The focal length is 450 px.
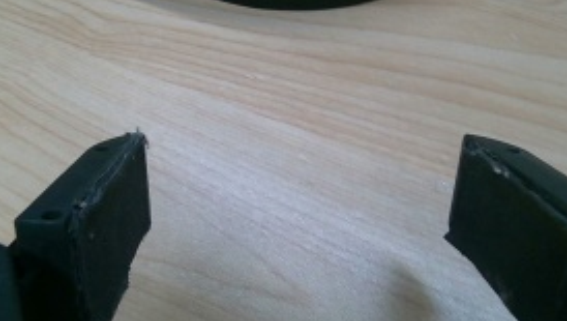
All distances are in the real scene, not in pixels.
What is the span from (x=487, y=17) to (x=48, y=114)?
164 millimetres

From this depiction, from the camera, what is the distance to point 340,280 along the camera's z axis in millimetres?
114

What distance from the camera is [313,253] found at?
0.388ft

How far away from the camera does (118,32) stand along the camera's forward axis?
0.165m

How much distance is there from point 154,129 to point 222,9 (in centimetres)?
6.3

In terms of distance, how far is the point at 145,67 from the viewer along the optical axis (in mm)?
155

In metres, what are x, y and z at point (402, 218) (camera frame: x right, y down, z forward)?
(0.032, 0.016, 0.125)

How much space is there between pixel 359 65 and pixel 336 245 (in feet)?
0.226

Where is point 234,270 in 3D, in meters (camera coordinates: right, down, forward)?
(-0.012, 0.028, 0.115)

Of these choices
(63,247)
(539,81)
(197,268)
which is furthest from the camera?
(539,81)

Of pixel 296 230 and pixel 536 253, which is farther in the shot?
pixel 296 230

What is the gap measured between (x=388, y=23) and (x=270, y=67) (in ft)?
0.167

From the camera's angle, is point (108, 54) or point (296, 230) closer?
point (296, 230)

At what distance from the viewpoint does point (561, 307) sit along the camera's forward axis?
71 millimetres

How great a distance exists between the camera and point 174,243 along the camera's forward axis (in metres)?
0.118

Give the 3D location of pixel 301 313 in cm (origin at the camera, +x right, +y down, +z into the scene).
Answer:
(0.4, 3.7, 10.9)

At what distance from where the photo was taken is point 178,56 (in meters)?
0.158

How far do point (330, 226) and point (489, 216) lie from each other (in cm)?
4.5

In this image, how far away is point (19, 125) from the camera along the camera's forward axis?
0.139 meters

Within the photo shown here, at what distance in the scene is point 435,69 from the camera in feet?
0.520

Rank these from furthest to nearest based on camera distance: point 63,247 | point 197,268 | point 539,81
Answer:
point 539,81 → point 197,268 → point 63,247

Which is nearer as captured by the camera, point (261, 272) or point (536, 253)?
point (536, 253)

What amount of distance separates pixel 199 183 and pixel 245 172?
0.044 ft
